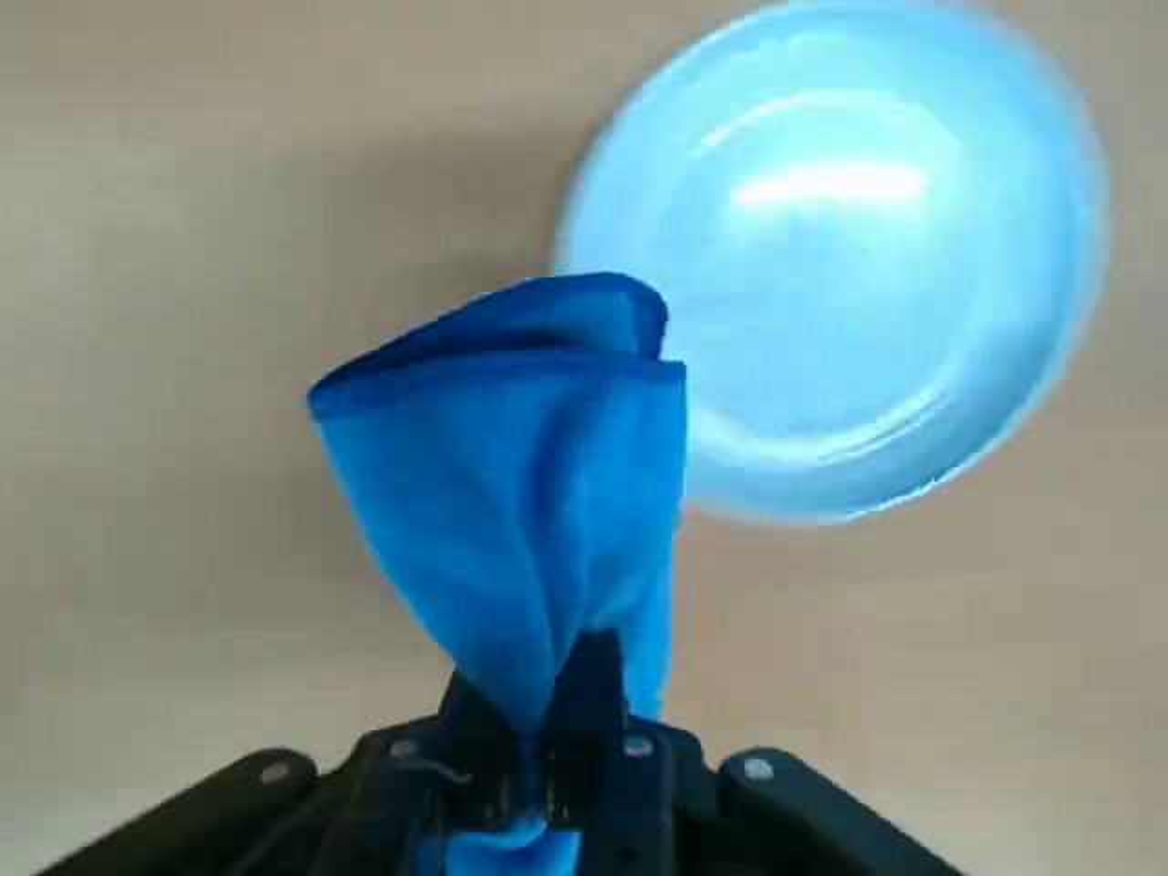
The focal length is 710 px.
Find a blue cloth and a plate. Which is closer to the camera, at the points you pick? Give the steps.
Blue cloth: pixel (504, 442), depth ≈ 13.5 cm
Plate: pixel (853, 190), depth ≈ 26.7 cm
Depths: 13.5 < 26.7
Closer: blue cloth
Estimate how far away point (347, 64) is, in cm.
26.6
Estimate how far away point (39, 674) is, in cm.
39.1
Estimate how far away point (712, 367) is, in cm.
29.6
